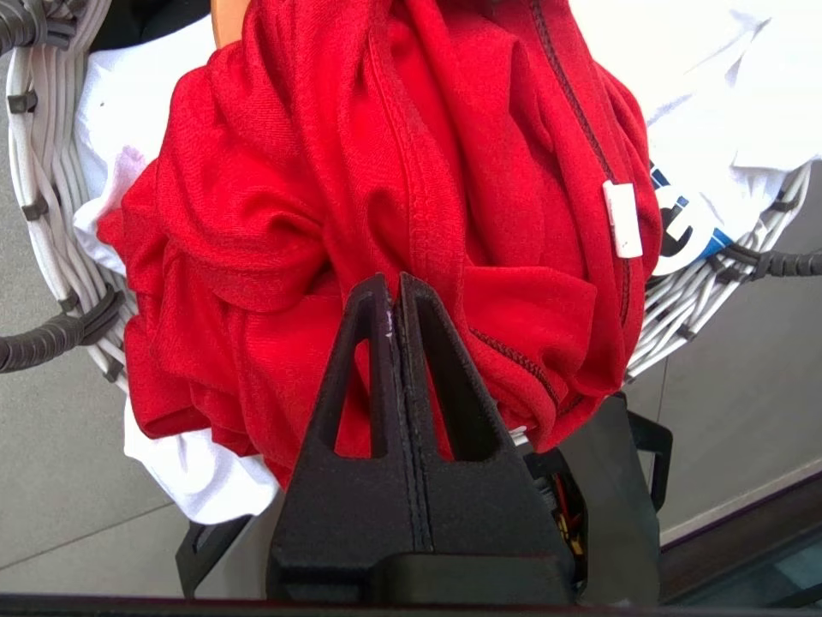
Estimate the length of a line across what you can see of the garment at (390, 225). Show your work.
Physical size ≈ 18.5 cm
Edges: (124, 262), (651, 190)
Size in pixels = √((651 - 124)² + (262 - 190)²) = 532 px
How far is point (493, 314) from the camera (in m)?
0.161
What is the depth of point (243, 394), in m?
0.168
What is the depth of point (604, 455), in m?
0.532
